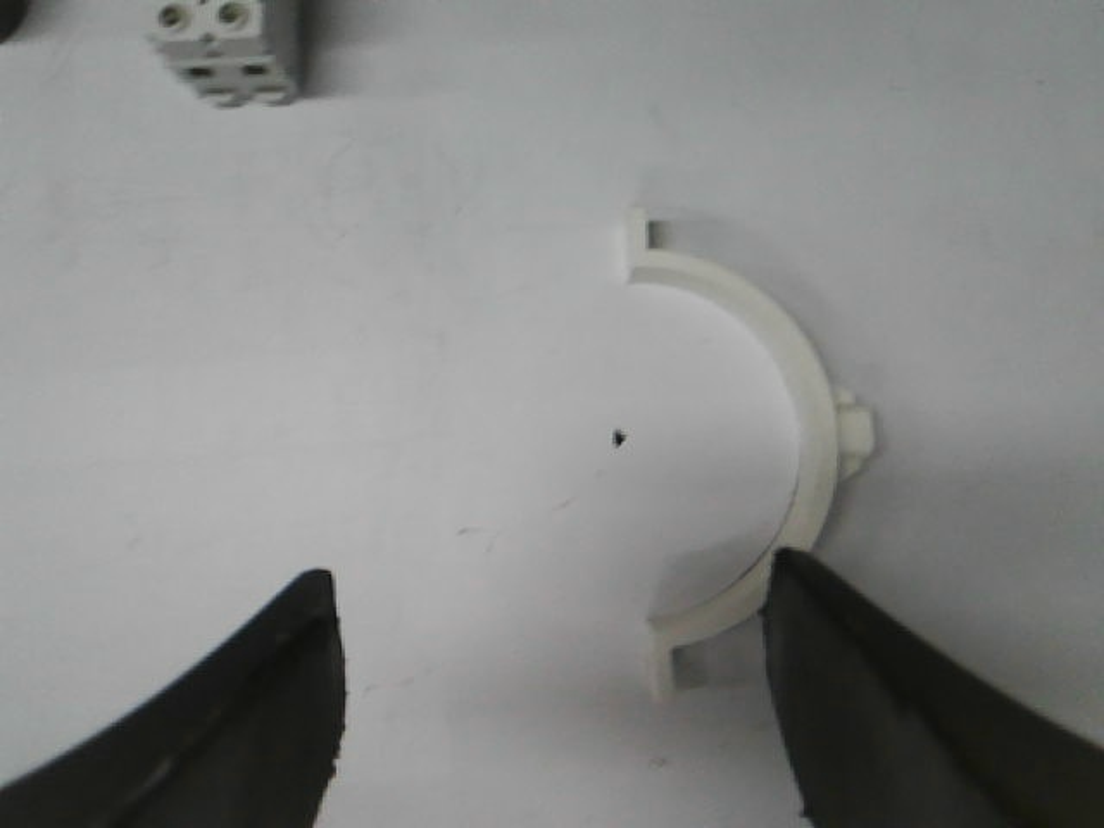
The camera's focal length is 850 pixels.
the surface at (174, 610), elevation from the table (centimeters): 0.0
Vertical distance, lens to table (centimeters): 28.6
